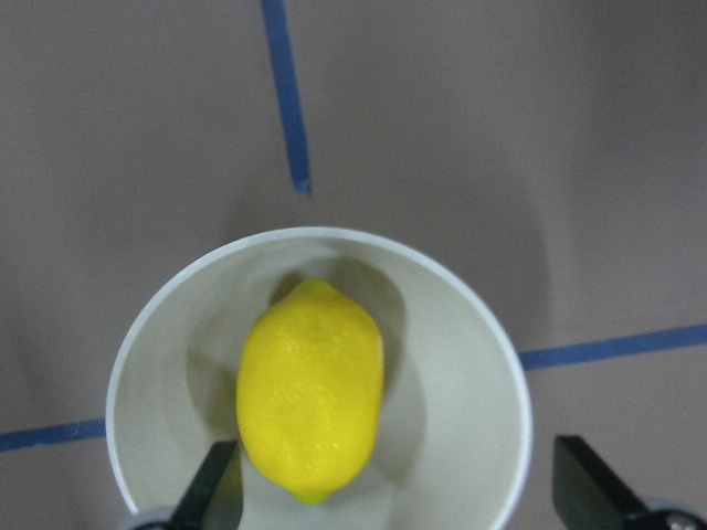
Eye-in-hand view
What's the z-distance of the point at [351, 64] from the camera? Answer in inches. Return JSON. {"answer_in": 9.0}
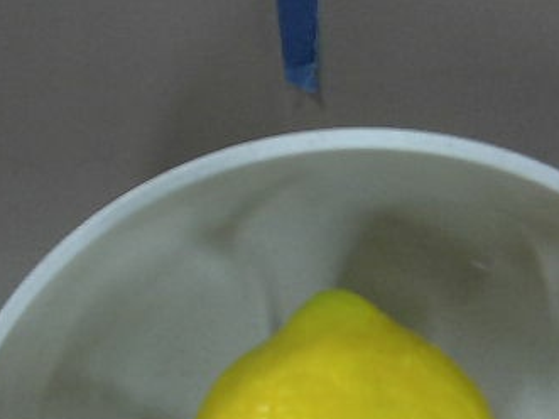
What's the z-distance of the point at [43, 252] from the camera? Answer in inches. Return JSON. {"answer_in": 8.1}
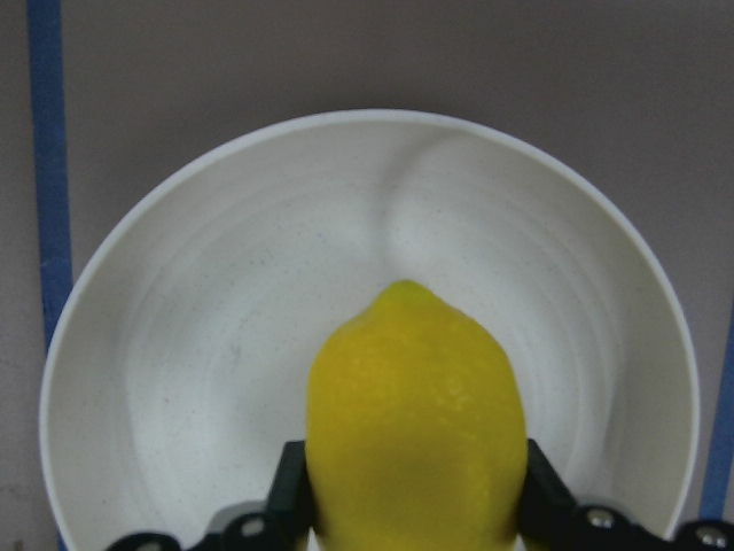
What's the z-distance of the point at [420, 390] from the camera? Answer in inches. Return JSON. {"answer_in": 4.8}
